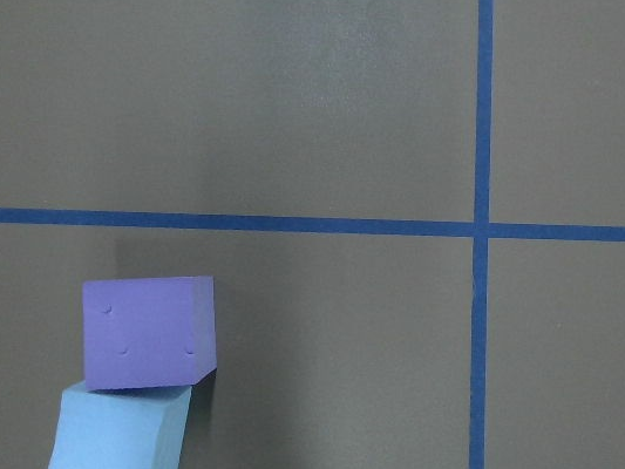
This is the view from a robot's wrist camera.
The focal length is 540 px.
**What is the distance between the camera and pixel column 43, row 366?
A) 14.3 inches
B) 8.3 inches**
A) 14.3 inches

**How far are pixel column 235, row 294 and pixel column 334, row 156 from each other?
A) 7.2 inches
B) 11.5 inches
C) 4.5 inches**
C) 4.5 inches

**What's the z-distance of pixel column 21, row 185 from the camera?
A) 14.6 inches
B) 7.7 inches**
A) 14.6 inches

**If I'm looking through this camera, how far away is pixel column 235, row 294?
A) 50.9 inches
B) 14.4 inches
C) 27.0 inches
D) 95.9 inches**
B) 14.4 inches

**In this photo, does pixel column 156, row 39 lie less than 6 inches from the point the shot was taken from?
A) Yes
B) No**
B) No

**Checking: how far is pixel column 130, row 321 from my camera right now?
A) 19.5 inches
B) 12.0 inches**
B) 12.0 inches

**which one is more distant pixel column 123, row 293 or pixel column 334, row 156
A) pixel column 334, row 156
B) pixel column 123, row 293**
A) pixel column 334, row 156

